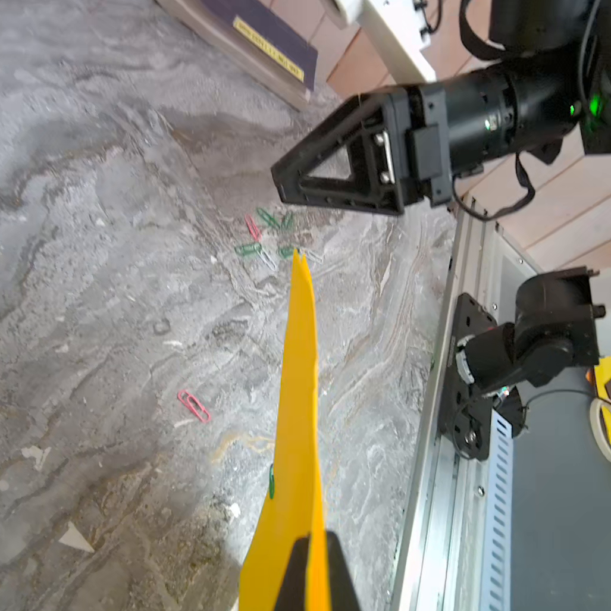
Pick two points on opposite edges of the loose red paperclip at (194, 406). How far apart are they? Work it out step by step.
True size ≈ 2.9 cm
Endpoints: (179, 391), (209, 421)
Size in the image = √((209 - 179)² + (421 - 391)²) = 42 px
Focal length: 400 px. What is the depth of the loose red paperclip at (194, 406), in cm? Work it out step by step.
Depth = focal length · true size / size in the image = 400 · 2.9 / 42 = 27.6 cm
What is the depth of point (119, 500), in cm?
23.5
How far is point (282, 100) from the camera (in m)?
0.46
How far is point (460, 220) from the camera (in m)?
0.60
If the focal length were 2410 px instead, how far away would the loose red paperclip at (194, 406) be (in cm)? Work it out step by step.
Depth = focal length · true size / size in the image = 2410 · 2.9 / 42 = 166.4 cm
